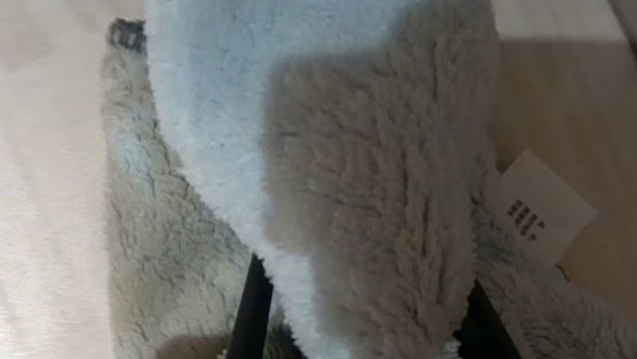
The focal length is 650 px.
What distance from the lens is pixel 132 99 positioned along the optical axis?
0.13 metres

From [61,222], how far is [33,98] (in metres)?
0.03

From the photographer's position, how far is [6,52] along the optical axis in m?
0.14

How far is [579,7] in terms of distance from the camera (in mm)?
149

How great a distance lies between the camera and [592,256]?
0.468 ft

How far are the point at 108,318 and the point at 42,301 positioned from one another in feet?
0.05

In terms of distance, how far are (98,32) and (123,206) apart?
0.04m

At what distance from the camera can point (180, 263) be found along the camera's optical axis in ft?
0.40

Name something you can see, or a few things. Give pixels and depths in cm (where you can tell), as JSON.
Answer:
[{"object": "fluffy grey cloth", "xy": [313, 71]}, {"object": "white label", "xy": [544, 207], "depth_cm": 14.3}]

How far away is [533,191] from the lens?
14.3cm

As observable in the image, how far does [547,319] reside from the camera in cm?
11.8

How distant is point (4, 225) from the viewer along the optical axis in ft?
0.44

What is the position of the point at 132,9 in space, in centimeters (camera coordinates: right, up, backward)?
(-4.0, 3.6, -14.1)

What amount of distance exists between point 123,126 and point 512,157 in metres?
0.08

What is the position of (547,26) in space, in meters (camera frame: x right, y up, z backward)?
(0.050, 0.033, -0.147)
